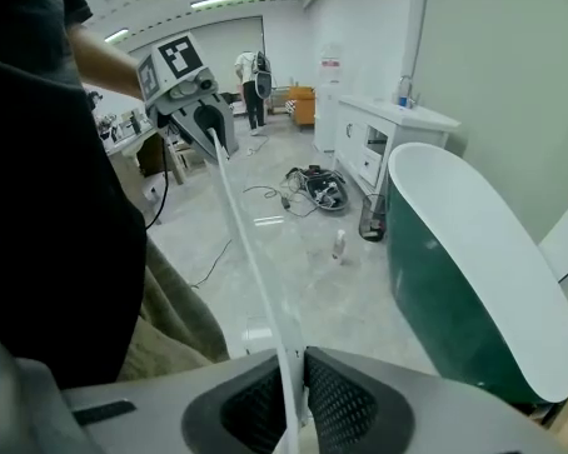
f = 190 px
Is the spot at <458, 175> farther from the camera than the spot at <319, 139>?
no
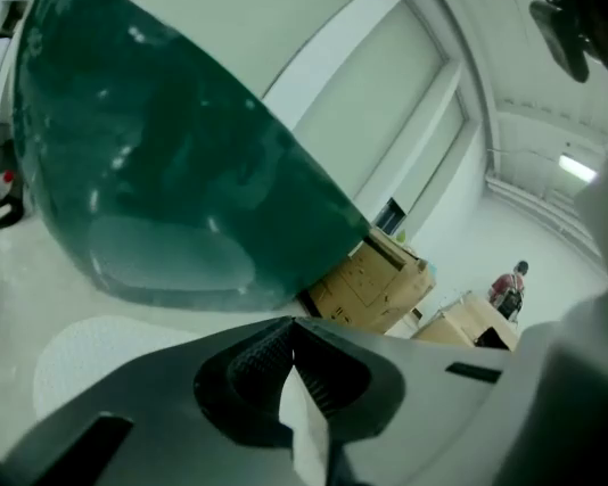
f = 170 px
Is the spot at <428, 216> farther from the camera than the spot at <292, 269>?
yes
